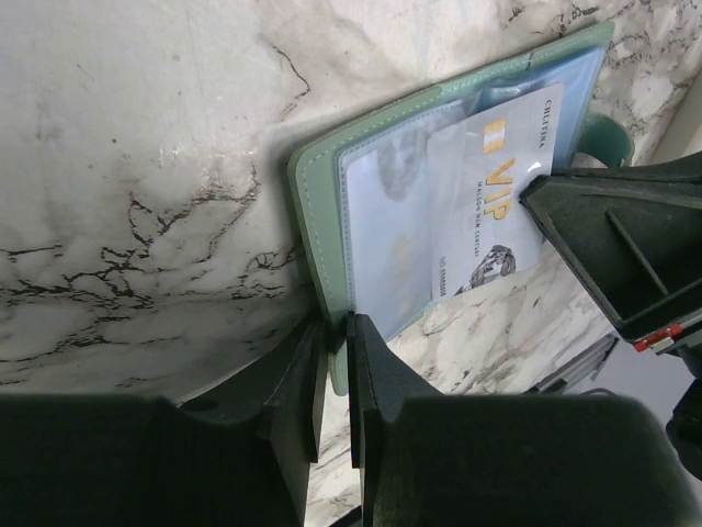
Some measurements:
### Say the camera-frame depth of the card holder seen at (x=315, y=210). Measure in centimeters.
11.6 centimetres

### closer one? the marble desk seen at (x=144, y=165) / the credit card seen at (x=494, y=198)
the marble desk

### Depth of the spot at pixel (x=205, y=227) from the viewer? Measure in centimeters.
10.4 centimetres

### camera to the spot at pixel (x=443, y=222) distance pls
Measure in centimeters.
15.7 centimetres

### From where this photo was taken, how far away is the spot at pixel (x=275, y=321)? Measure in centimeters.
13.8 centimetres

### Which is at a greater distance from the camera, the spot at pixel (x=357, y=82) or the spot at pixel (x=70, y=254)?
the spot at pixel (x=357, y=82)

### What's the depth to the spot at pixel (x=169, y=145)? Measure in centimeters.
8.9 centimetres

